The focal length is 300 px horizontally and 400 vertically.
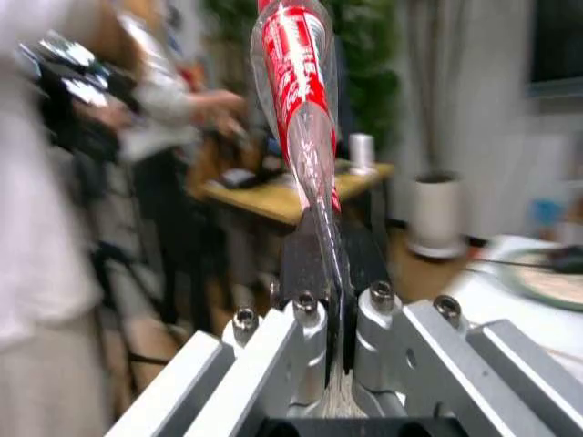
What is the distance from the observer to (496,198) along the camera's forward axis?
220.3cm

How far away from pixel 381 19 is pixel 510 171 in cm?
129.4

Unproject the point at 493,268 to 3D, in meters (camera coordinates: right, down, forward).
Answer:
(0.471, 0.081, 0.677)

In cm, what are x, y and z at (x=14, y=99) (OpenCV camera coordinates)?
(-55.4, -18.4, 59.3)

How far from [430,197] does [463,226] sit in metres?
0.493

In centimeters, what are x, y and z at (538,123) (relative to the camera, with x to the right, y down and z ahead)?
(164.4, -48.3, 192.7)

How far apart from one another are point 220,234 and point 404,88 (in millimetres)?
1865

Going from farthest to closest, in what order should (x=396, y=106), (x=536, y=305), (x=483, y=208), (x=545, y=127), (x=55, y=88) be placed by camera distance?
1. (x=396, y=106)
2. (x=483, y=208)
3. (x=545, y=127)
4. (x=55, y=88)
5. (x=536, y=305)

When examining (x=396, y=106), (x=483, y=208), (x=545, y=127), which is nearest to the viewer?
(x=545, y=127)

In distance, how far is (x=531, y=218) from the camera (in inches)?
75.13

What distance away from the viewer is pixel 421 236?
2309mm

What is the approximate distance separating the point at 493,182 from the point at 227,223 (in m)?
1.985

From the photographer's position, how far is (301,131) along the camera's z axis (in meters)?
0.139

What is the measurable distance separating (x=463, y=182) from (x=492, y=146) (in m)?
0.295

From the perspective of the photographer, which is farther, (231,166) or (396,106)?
(396,106)

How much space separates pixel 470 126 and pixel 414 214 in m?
0.663

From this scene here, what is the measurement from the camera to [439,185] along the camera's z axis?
214.3cm

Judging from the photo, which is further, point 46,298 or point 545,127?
point 545,127

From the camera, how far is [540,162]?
6.412 feet

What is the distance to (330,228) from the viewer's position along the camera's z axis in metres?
0.121

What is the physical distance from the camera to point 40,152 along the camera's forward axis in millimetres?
634

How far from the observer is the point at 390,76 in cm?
245.7

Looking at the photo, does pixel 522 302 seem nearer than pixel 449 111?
Yes
